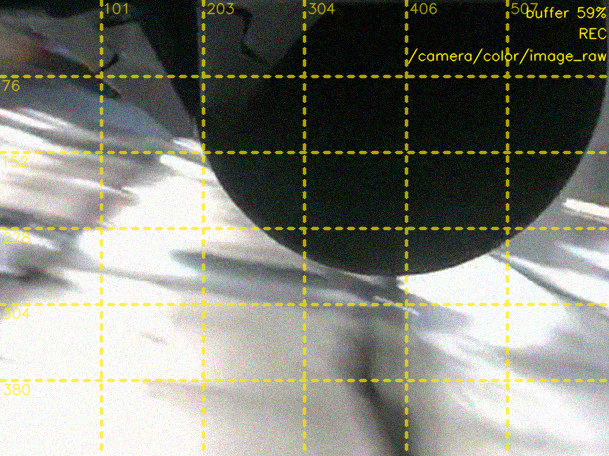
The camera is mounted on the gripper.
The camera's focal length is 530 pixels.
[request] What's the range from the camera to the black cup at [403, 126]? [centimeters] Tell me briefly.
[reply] About 12.6 centimetres from the camera.
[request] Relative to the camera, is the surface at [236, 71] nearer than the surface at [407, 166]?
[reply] yes
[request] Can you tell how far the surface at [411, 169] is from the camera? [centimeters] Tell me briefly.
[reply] 12.5 centimetres.
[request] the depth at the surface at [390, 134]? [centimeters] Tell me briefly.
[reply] Approximately 12.6 centimetres.
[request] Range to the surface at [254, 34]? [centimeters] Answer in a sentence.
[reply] I'd say 6.4 centimetres.
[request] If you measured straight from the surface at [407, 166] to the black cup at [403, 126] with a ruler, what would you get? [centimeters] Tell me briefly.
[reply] 0.9 centimetres or so.
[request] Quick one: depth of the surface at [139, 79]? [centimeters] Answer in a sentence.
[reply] I'd say 7.6 centimetres.
